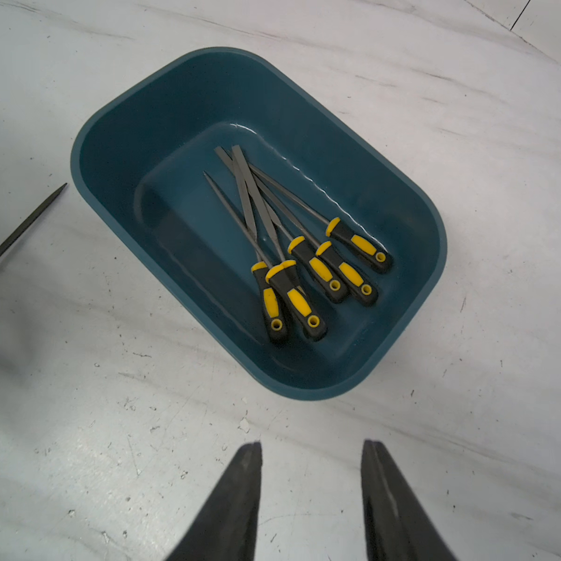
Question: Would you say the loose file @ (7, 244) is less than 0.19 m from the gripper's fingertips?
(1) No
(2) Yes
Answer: (1)

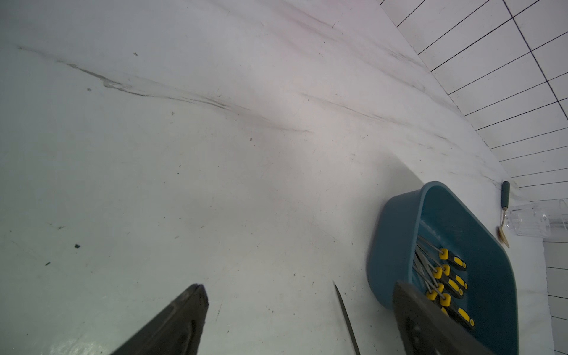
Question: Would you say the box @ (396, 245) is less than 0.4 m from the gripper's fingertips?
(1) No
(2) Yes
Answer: (2)

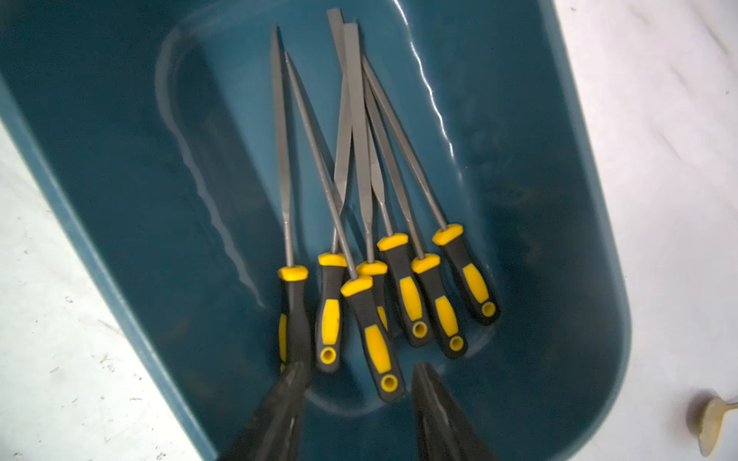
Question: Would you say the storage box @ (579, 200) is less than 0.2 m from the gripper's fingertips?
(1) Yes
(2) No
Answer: (1)

